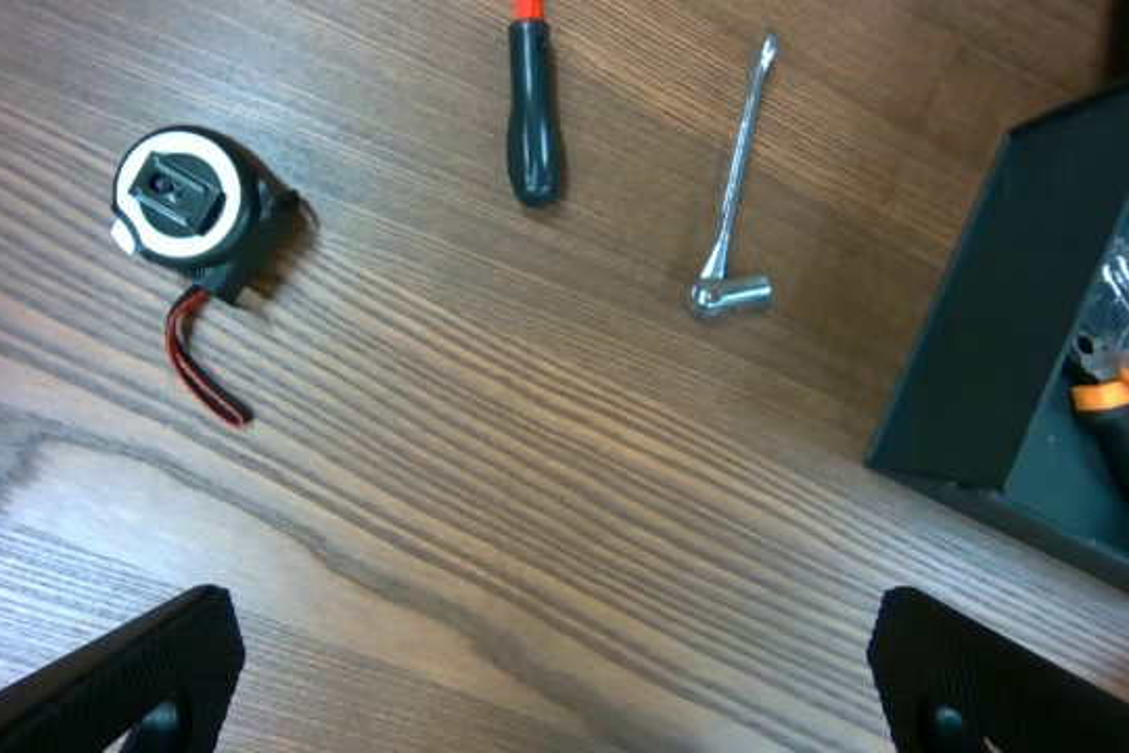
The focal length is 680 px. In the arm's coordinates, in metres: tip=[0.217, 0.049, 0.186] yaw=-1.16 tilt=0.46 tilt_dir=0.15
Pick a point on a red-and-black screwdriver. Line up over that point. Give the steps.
Red-and-black screwdriver: at (534, 128)
Spot straight below the gripper: (496, 450)
Error right in the image: about 0.012 m
Error up in the image: about 0.133 m
Image right, in the arm's axes = (cos(yaw), sin(yaw)) = (cos(-1.16), sin(-1.16)) = (0.399, -0.917)
Image up, in the arm's axes = (-sin(yaw), cos(yaw)) = (0.917, 0.399)
Move = error right * image right + error up * image up = 0.012 * (0.399, -0.917) + 0.133 * (0.917, 0.399) = (0.127, 0.042) m
New position = tip + move = (0.217, 0.049) + (0.127, 0.042) = (0.344, 0.091) m
Distance to move = sqrt(0.127^2 + 0.042^2) = 0.134 m
Lined up already (within 0.02 m)? 0.134 >= 0.02, so no
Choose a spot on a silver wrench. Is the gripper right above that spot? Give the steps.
Silver wrench: at (724, 293)
Spot straight below the gripper: (496, 450)
Error right in the image: about 0.097 m
Error up in the image: about 0.069 m
Image right, in the arm's axes = (cos(yaw), sin(yaw)) = (cos(-1.16), sin(-1.16)) = (0.399, -0.917)
Image up, in the arm's axes = (-sin(yaw), cos(yaw)) = (0.917, 0.399)
Move = error right * image right + error up * image up = 0.097 * (0.399, -0.917) + 0.069 * (0.917, 0.399) = (0.102, -0.061) m
New position = tip + move = (0.217, 0.049) + (0.102, -0.061) = (0.319, -0.012) m
Distance to move = sqrt(0.102^2 + (-0.061)^2) = 0.119 m
Lined up (within 0.02 m)? 0.119 >= 0.02, so no
